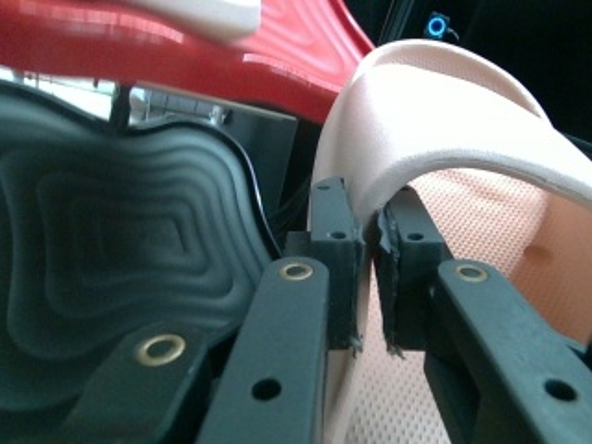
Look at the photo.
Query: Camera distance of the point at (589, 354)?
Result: roughly 0.057 m
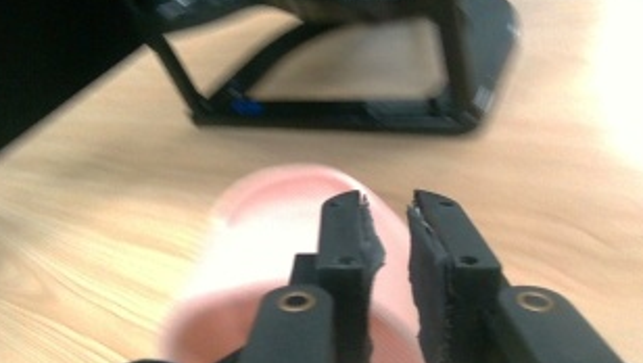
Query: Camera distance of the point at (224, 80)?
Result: roughly 0.446 m
